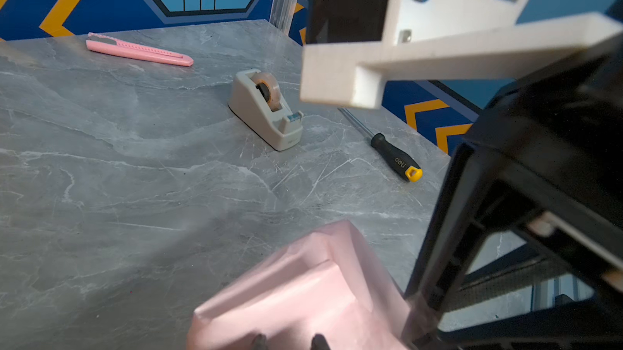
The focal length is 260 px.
If a tool must reach the black-and-yellow screwdriver near (397, 158) from the side not facing the beige tape dispenser near (257, 103), is that right or left, from the camera's view? -> Right.
If pixel rows were numbered from the bottom of the photo upward, which of the black-and-yellow screwdriver near (397, 158) or the beige tape dispenser near (257, 103) would sit on a higher-numbered row? -> The beige tape dispenser.
If the black-and-yellow screwdriver near (397, 158) tows the beige tape dispenser near (257, 103) behind it, which way is the pair heading in the image, right or left? -> Right.
